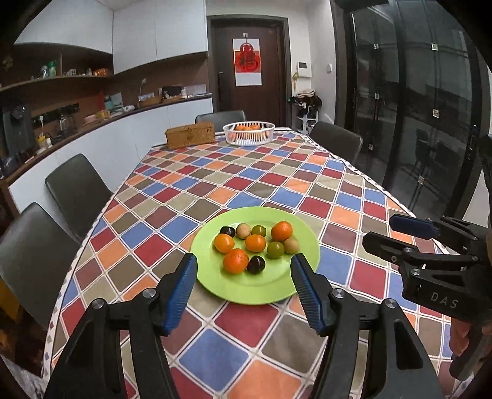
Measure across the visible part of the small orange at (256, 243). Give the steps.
Actual size: about 3.6 cm
Edges: (244, 243), (266, 243)
Apparent size = 266 - 244 = 22 px
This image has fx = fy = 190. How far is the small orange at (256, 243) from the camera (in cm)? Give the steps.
Distance = focal length * actual size / apparent size = 190 * 3.6 / 22 = 31.1 cm
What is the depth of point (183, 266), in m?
0.110
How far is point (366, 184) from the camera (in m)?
0.509
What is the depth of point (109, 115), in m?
1.506
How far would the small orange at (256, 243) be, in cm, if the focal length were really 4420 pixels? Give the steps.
Distance = focal length * actual size / apparent size = 4420 * 3.6 / 22 = 723.3 cm
